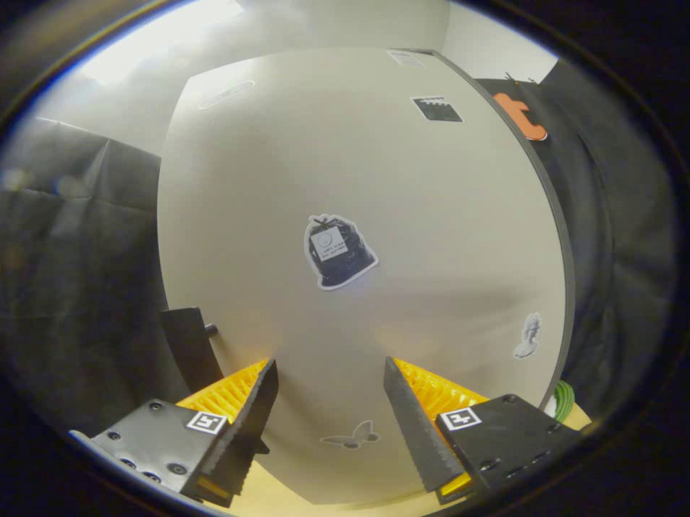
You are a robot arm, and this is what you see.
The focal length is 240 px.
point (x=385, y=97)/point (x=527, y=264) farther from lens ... Point (x=385, y=97)
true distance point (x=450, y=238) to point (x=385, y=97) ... 168 mm
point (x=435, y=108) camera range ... 171 mm
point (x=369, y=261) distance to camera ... 151 mm
